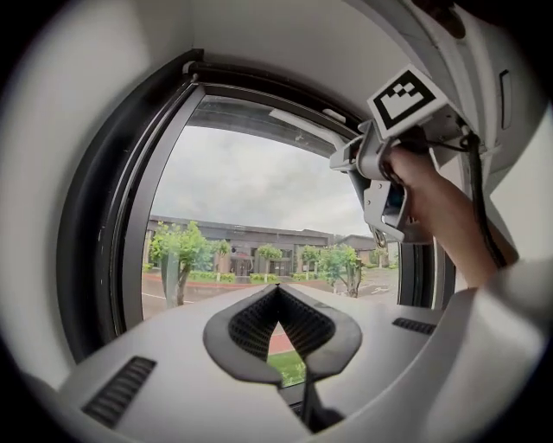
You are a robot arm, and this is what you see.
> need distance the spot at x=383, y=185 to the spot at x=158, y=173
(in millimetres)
338 millimetres.
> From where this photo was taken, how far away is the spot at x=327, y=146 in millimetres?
388 millimetres.
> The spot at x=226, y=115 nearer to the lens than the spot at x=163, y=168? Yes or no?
No.
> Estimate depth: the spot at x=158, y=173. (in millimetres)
187 millimetres.
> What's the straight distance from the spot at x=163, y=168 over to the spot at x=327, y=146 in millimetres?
460 millimetres.
